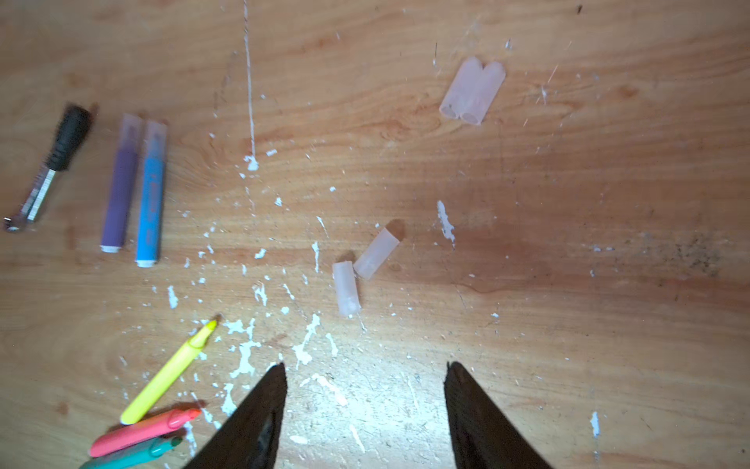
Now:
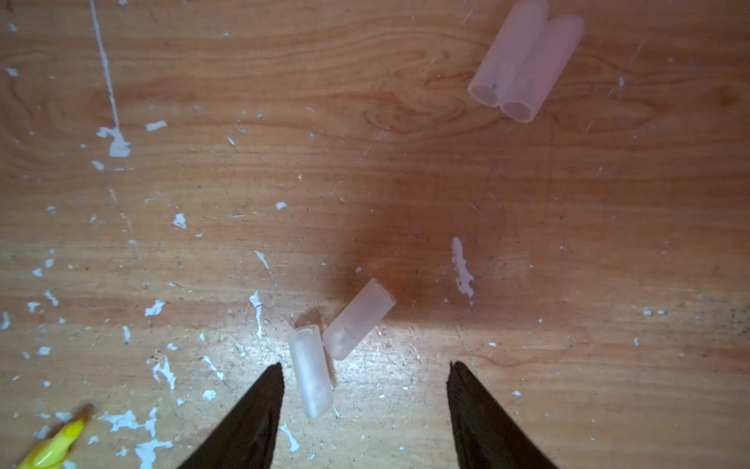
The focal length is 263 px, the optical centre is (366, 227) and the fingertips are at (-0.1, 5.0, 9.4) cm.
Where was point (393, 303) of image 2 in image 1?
[398, 243]
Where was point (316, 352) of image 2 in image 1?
[349, 275]
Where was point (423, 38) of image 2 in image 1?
[413, 88]
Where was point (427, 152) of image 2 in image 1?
[418, 150]
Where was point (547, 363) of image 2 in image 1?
[517, 290]
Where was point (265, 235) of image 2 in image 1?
[323, 206]
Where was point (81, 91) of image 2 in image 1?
[239, 140]
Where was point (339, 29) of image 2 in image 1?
[366, 91]
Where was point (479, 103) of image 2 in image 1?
[448, 118]
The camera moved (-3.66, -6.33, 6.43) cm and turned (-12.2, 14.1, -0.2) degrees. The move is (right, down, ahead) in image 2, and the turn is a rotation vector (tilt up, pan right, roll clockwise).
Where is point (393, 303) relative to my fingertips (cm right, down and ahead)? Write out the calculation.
Match in image 1: (398, 243)
Lens distortion: small
With the camera's turn undone = (398, 243) rotated by (12.2, -14.1, 0.2) degrees = (333, 186)
Disparity in y = 186 - 303 = -117 px
Pixels from centre = 186 - 227 = -41 px
Depth = (focal length · move down - pixels from centre · move ahead) / disparity = (263 · (-6.33) - (-41) · 6.43) / (-117) = (-1664.79 - (-263.63)) / (-117) = -1401.16 / (-117) = 12.0 cm
Right of the camera ≈ 1.3 cm
Down from the camera ≈ 3.3 cm
Offset = (right, down, depth) - fingertips = (1.3, 3.3, 12.0) - (-0.1, 5.0, 9.4) = (1.4, -1.7, 2.6) cm
If I closed now, would that point be between the fingertips? no
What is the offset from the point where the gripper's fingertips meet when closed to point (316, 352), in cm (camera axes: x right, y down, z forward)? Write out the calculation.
Match in image 1: (349, 275)
Lens distortion: small
With the camera's turn undone = (349, 275) rotated by (12.2, -14.1, 0.2) degrees = (282, 219)
Disparity in y = 219 - 352 = -133 px
Pixels from centre = 219 - 227 = -8 px
Depth = (focal length · move down - pixels from centre · move ahead) / disparity = (263 · (-6.33) - (-8) · 6.43) / (-133) = (-1664.79 - (-51.44)) / (-133) = -1613.35 / (-133) = 12.1 cm
Right of the camera ≈ -2.3 cm
Down from the camera ≈ 5.4 cm
Offset = (right, down, depth) - fingertips = (-2.3, 5.4, 12.1) - (-0.1, 5.0, 9.4) = (-2.2, 0.4, 2.7) cm
If I closed now, would that point be between the fingertips? no
